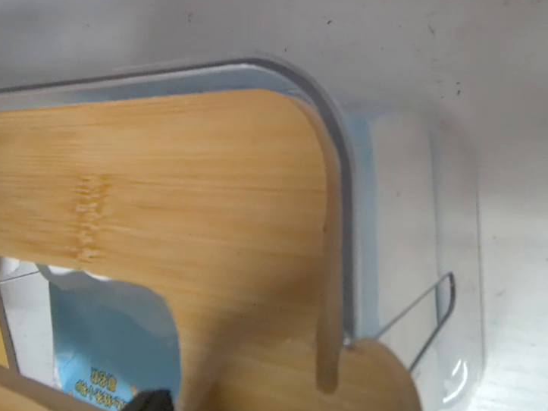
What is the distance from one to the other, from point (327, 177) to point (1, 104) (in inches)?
4.55

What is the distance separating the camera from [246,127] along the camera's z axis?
10.8 centimetres

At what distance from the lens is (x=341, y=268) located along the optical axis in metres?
0.096

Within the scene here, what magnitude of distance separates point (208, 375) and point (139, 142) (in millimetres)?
51

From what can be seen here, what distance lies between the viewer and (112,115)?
133 mm

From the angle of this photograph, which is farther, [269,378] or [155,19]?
[155,19]

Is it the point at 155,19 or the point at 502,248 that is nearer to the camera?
the point at 502,248

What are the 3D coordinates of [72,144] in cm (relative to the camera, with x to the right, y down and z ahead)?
(-5.1, -1.6, 14.2)

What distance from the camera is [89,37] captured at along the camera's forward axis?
28.9 cm

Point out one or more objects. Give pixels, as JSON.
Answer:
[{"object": "tissue paper", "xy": [108, 346]}]

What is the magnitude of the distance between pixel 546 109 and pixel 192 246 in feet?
0.411

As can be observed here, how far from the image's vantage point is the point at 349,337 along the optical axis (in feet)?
0.314

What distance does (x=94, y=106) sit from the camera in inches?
5.42

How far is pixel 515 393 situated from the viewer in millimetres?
180

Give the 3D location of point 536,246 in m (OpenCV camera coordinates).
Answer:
(0.092, 0.013, 0.169)

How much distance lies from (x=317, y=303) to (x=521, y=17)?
12.7 cm

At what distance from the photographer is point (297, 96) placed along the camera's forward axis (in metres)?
0.104

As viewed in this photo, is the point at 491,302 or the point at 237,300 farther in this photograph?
the point at 491,302
